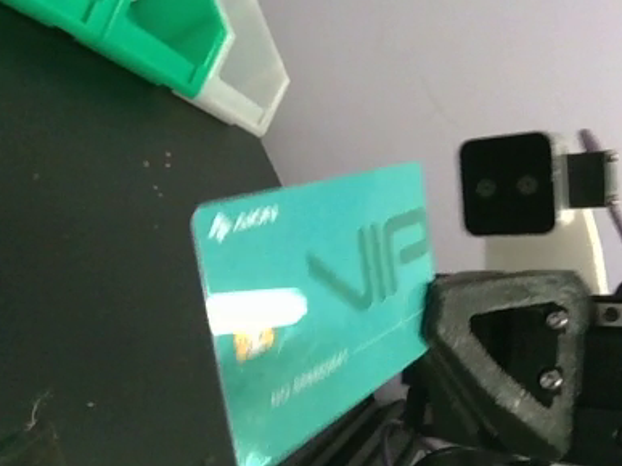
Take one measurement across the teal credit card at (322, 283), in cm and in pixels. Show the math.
Actual size ≈ 5.2 cm
Edge pixels: (303, 185), (347, 408)
Size in pixels = √((347 − 303)² + (408 − 185)²) = 227 px
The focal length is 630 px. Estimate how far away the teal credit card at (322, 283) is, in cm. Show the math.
Depth = focal length × actual size / size in pixels = 630 × 5.2 / 227 = 14.4 cm
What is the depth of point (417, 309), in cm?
17.4
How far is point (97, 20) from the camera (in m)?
0.441
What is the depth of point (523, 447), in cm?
20.4
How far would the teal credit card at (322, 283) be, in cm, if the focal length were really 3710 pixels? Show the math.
Depth = focal length × actual size / size in pixels = 3710 × 5.2 / 227 = 85.0 cm
